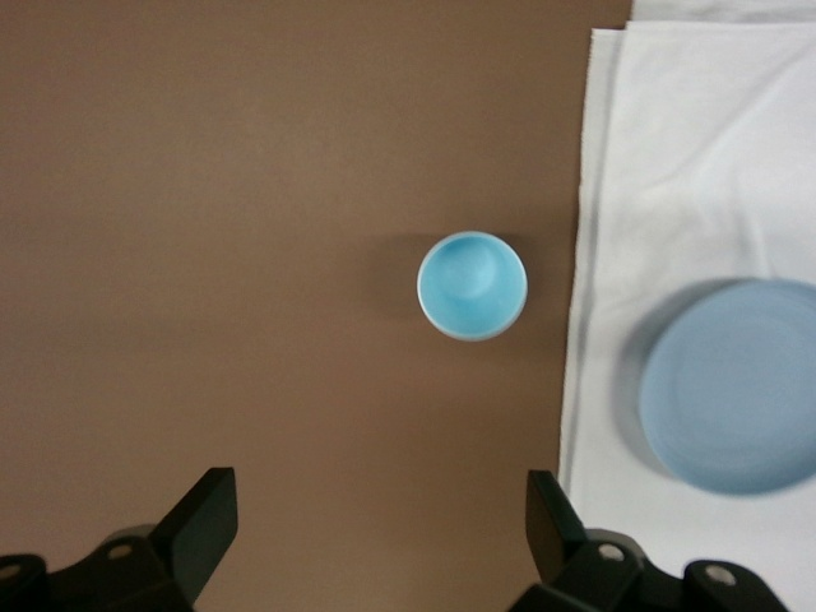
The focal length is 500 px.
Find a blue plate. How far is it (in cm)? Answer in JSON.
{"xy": [733, 385], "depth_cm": 43.7}
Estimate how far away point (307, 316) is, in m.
0.443
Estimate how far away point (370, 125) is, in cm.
40.5
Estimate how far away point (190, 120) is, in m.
0.409
